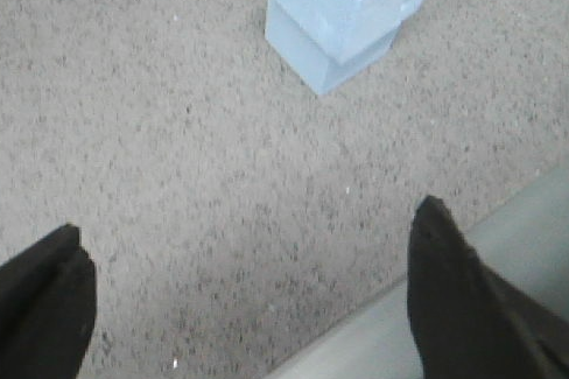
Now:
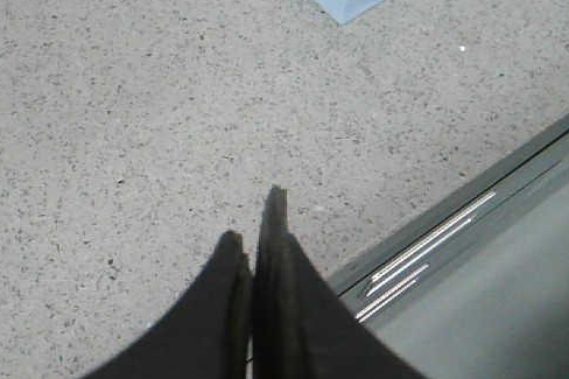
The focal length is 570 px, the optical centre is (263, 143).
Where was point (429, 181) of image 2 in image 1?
[395, 255]
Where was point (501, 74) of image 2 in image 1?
[467, 147]
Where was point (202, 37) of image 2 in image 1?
[188, 111]
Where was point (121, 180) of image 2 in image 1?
[113, 257]
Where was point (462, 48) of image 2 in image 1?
[432, 121]
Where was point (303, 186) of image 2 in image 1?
[281, 261]
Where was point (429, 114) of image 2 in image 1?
[398, 189]
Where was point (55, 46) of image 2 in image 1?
[49, 120]
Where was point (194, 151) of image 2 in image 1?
[180, 226]
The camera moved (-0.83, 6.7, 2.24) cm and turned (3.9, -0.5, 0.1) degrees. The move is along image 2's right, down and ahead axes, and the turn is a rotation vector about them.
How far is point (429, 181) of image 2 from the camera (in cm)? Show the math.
Same point in image 1: (395, 255)
Lens distortion: small
Without the rotation = (395, 255) rotated by (-3.9, 0.5, -0.1) degrees = (403, 296)
Parallax in y = 296 - 181 = 115 px
Pixels from centre = 296 - 143 = 153 px
Depth = (focal length * move down - pixels from centre * move ahead) / parallax = (570 * 6.7 - 153 * 2.24) / 115 = (3819 - 342.72) / 115 = 3476.28 / 115 = 30.2 cm
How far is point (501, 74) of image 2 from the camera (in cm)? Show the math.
Same point in image 1: (467, 147)
Lens distortion: small
Without the rotation = (467, 147) rotated by (-3.9, 0.5, -0.1) degrees = (473, 186)
Parallax in y = 186 - 74 = 112 px
Pixels from centre = 186 - 143 = 43 px
Depth = (focal length * move down - pixels from centre * move ahead) / parallax = (570 * 6.7 - 43 * 2.24) / 112 = (3819 - 96.32) / 112 = 3722.68 / 112 = 33.2 cm
